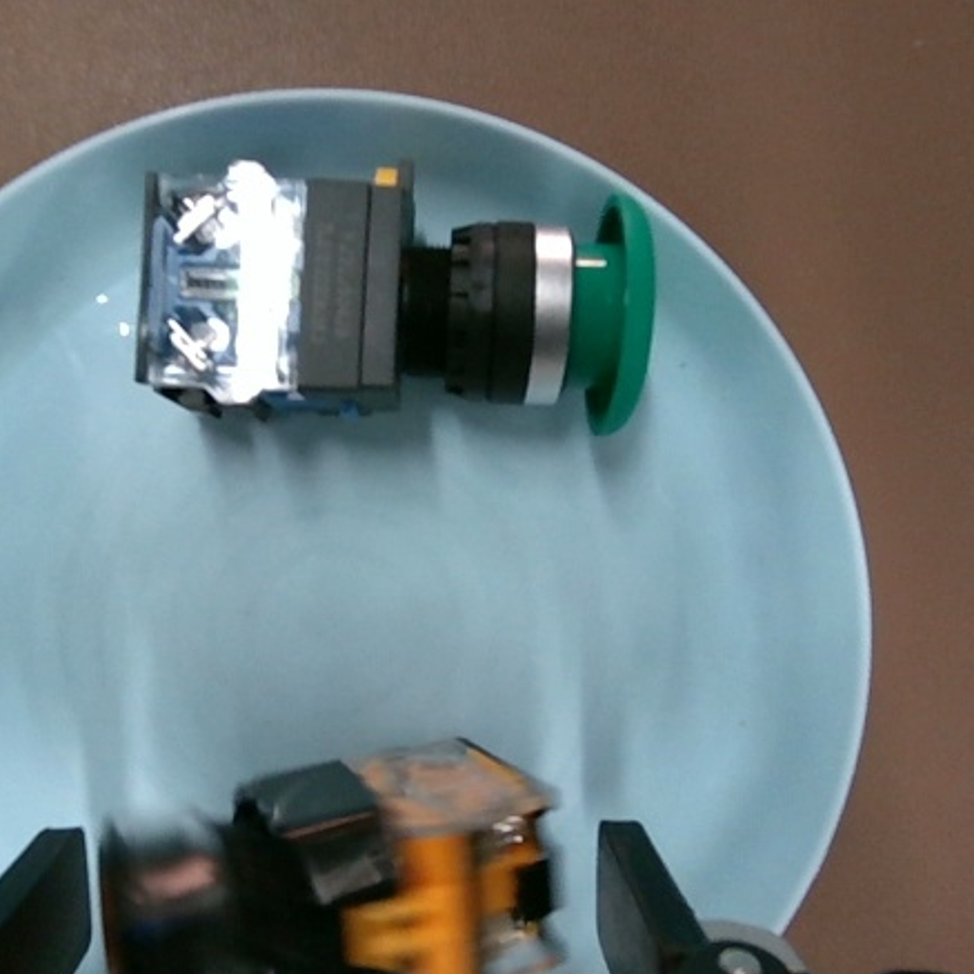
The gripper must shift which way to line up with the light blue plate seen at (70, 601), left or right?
Pretty sure it's left.
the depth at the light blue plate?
Around 0.161 m.
